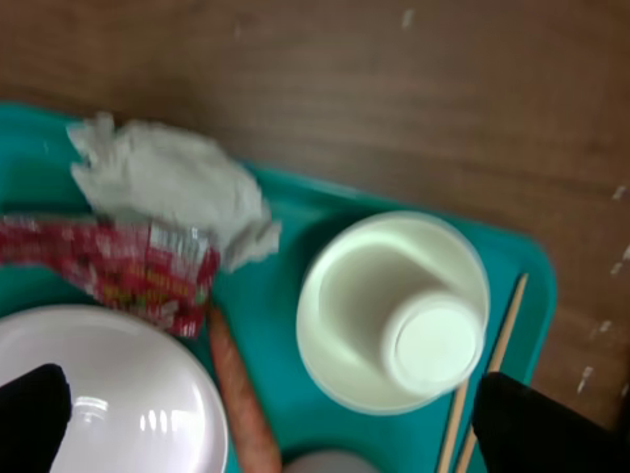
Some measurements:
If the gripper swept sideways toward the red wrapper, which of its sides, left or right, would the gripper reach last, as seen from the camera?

Left.

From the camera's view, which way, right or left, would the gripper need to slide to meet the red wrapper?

Left.

